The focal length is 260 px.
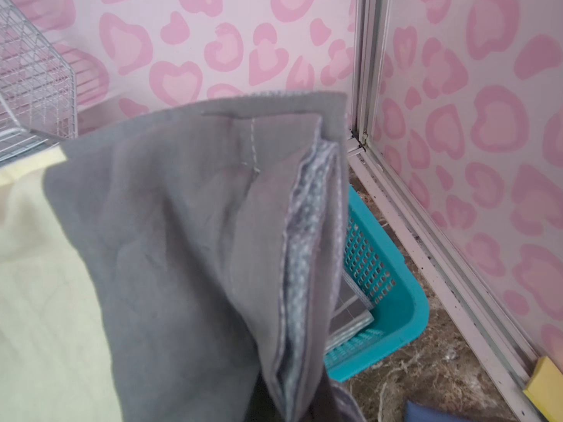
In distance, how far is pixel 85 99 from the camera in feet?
1.169

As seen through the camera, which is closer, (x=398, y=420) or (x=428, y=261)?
(x=398, y=420)

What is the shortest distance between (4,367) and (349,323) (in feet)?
0.978

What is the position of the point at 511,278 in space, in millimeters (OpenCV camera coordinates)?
(310, 84, 344)

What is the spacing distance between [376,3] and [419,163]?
23.4 cm

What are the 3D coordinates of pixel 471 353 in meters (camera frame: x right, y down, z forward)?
(0.234, 0.163, 0.314)

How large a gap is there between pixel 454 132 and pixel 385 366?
0.299 metres

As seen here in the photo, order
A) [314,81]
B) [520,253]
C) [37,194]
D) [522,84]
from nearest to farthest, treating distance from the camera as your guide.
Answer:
[37,194] < [522,84] < [520,253] < [314,81]

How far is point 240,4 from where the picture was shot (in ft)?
1.099

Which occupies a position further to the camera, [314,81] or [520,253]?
[314,81]

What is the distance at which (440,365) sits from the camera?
1.028ft

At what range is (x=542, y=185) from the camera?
0.265 metres

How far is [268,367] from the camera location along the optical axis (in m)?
0.074

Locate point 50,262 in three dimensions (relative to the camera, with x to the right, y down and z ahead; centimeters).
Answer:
(-8.6, 1.8, 9.8)

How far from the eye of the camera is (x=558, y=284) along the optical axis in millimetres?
286

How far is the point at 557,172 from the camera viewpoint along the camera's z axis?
0.810 ft

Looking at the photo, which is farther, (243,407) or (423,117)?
(423,117)

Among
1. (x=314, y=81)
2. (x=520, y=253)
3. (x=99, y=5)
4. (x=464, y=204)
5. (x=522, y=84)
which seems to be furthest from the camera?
(x=314, y=81)

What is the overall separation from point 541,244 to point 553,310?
83 mm

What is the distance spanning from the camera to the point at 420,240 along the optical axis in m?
0.413

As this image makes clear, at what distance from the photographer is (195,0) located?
1.043 ft

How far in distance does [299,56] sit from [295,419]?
44.1 cm

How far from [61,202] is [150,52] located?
32.8cm
